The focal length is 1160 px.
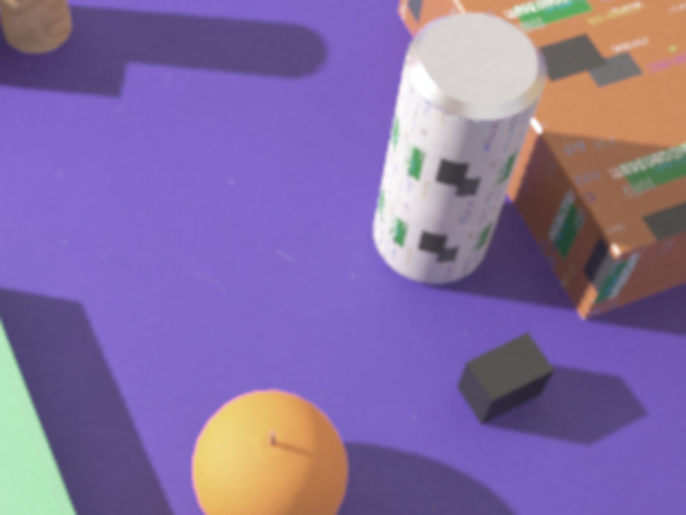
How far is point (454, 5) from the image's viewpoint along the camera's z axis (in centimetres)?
56.1

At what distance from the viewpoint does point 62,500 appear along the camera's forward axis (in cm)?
45.2

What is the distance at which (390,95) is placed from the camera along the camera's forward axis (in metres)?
0.601

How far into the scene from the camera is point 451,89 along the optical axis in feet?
1.428

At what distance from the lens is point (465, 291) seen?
0.547 m

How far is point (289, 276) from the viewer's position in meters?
0.543
